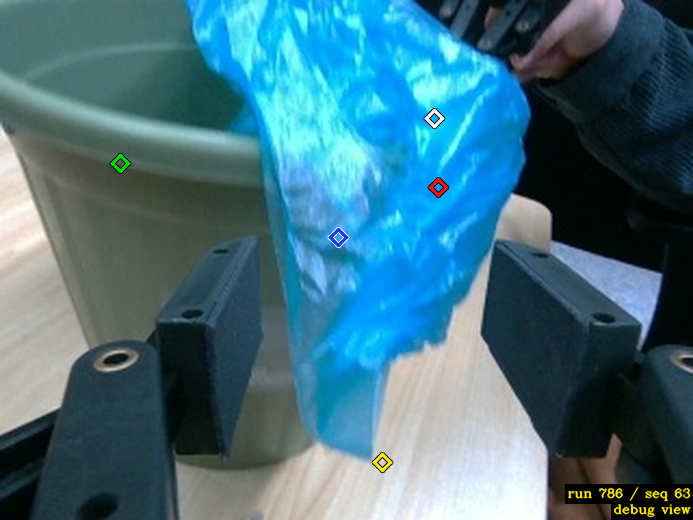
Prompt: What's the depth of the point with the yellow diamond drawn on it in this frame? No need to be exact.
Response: 0.27 m

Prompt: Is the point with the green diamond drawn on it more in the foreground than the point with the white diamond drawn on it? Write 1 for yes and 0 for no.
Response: 1

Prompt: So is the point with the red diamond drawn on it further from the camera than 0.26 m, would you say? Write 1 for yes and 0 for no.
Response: 0

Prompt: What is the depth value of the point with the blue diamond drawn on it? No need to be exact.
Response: 0.13 m

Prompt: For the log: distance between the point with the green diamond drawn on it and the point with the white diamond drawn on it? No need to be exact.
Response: 0.09 m

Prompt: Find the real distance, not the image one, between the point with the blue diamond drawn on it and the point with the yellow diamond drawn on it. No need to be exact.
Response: 0.19 m

